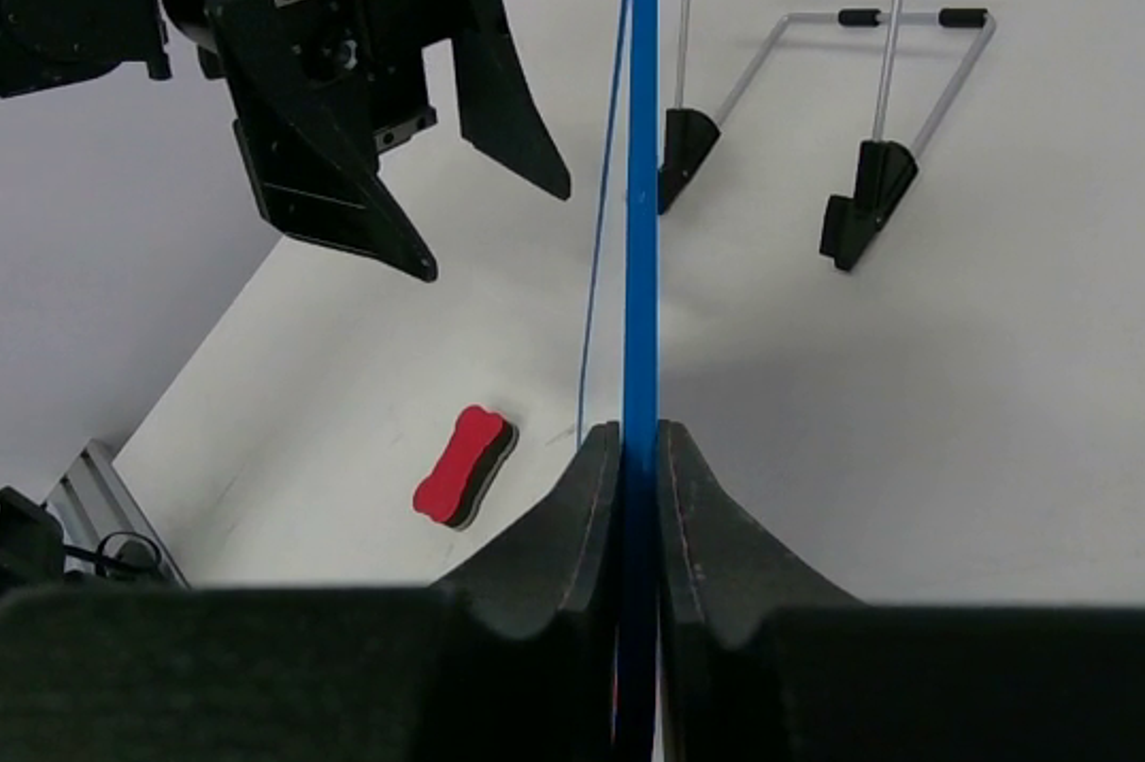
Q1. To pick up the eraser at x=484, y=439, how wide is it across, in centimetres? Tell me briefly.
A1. The eraser at x=484, y=439 has a width of 3.4 centimetres.

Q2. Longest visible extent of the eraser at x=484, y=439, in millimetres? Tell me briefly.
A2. At its longest, the eraser at x=484, y=439 measures roughly 70 millimetres.

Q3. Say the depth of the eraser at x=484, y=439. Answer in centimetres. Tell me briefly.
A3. From where the picture was taken, the eraser at x=484, y=439 is about 49.2 centimetres away.

